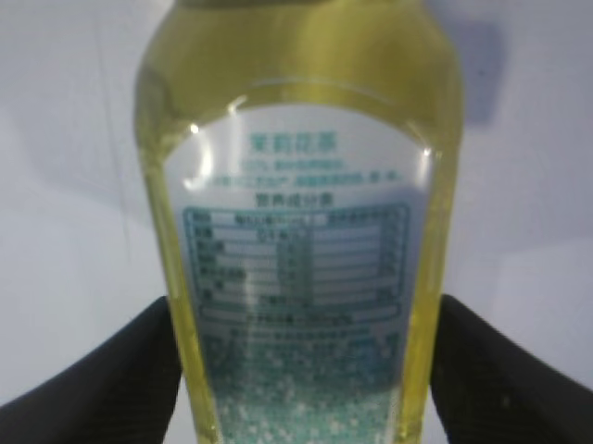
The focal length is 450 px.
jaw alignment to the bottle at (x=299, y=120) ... 0.00 m to the left; 0.06 m up
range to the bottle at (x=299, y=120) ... 0.07 m
